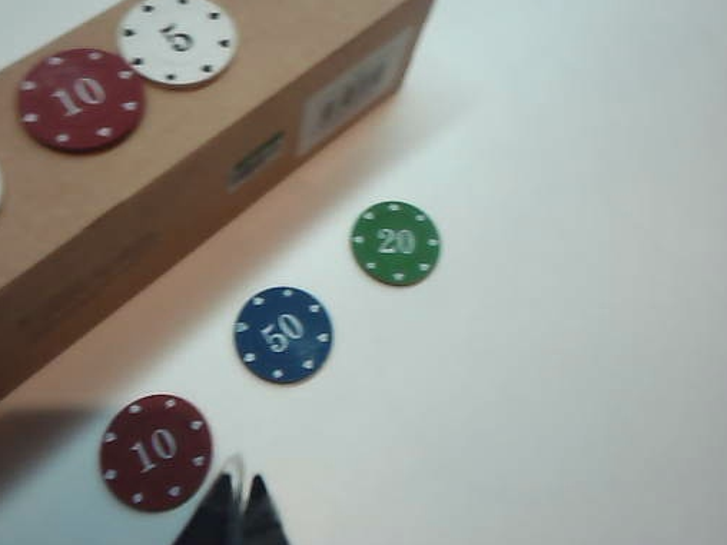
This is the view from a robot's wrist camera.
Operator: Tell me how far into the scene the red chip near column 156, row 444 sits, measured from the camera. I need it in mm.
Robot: Around 228 mm
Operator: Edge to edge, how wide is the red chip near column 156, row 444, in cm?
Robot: Around 3.8 cm
